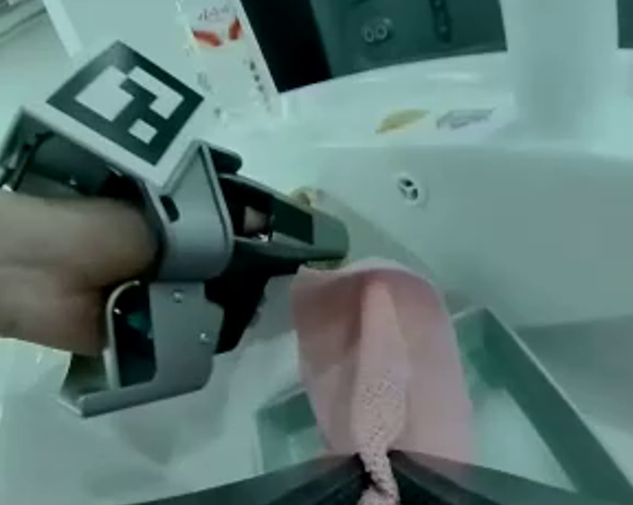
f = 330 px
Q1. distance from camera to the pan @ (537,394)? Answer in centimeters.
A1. About 14.2 cm.

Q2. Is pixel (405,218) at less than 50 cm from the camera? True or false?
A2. True.

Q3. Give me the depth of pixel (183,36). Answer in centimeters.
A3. About 32.9 cm.

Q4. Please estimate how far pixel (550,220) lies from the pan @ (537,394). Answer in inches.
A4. About 3.7 in.

